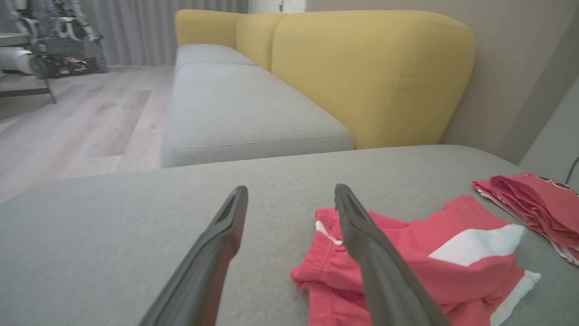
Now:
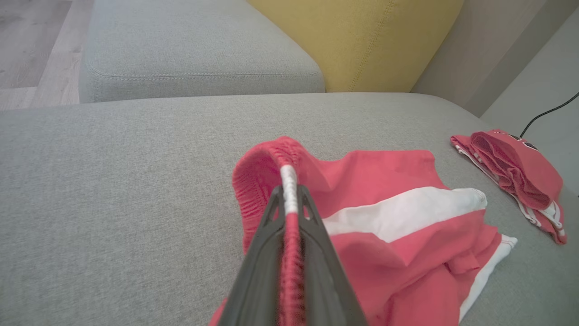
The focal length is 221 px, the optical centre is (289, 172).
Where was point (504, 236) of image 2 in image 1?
[527, 271]
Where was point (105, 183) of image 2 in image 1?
[187, 221]
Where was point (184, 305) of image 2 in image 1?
[239, 307]
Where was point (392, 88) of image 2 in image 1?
[418, 141]
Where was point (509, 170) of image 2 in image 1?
[533, 209]
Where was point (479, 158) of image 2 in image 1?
[503, 200]
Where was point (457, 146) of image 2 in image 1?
[480, 190]
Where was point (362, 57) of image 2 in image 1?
[384, 118]
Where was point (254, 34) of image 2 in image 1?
[291, 108]
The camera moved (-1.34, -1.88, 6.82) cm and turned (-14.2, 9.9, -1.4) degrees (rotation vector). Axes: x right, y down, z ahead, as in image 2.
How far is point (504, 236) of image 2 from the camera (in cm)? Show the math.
Same point in image 1: (527, 271)
Lens distortion: too large to triangulate
Depth ≈ 23.9 cm
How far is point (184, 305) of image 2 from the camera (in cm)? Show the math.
Same point in image 1: (239, 307)
Lens distortion: small
Corrected for the turn = (239, 307) rotated by (14.2, -9.9, 1.4) degrees = (202, 244)
Shift in y = 244 - 305 = -61 px
Pixels from centre = 244 - 172 = 72 px
Depth = (focal length · move down - pixels from centre · move ahead) / shift = (221 · (-1.88) - 72 · 6.82) / (-61) = (-415.48 - 491.04) / (-61) = -906.52 / (-61) = 14.9 cm
